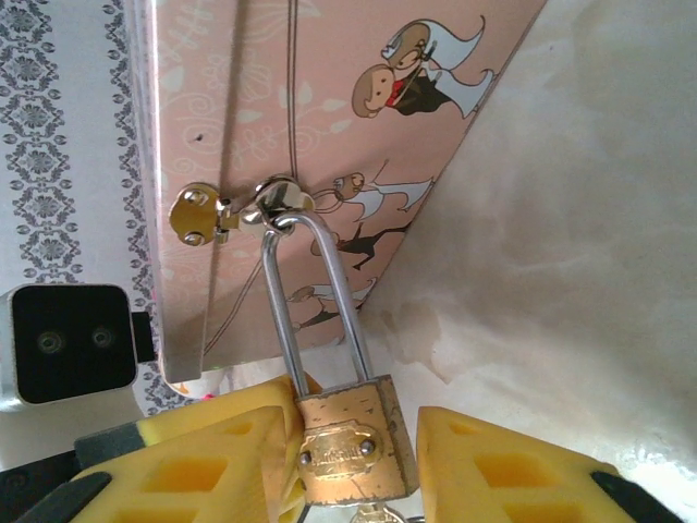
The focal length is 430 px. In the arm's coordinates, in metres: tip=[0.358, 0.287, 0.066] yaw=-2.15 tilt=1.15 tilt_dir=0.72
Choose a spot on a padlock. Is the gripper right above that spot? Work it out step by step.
Padlock: pixel (343, 453)
Where the gripper would land: (355, 423)
Gap right in the image ≈ 0.002 m
Gap up in the image ≈ -0.005 m
Image right, in the arm's axes = (cos(yaw), sin(yaw)) = (cos(-2.15), sin(-2.15)) = (-0.547, -0.837)
Image up, in the arm's axes = (-sin(yaw), cos(yaw)) = (0.837, -0.547)
Move = gap right × image right + gap up × image up = 0.002 × (-0.547, -0.837) + (-0.005) × (0.837, -0.547) = (-0.005, 0.001) m
Goal = tip + move = (0.358, 0.287) + (-0.005, 0.001) = (0.353, 0.288) m
Distance to move = √((-0.005)² + 0.001²) = 0.005 m
Lined up (within 0.02 m)? 0.005 < 0.02, so yes
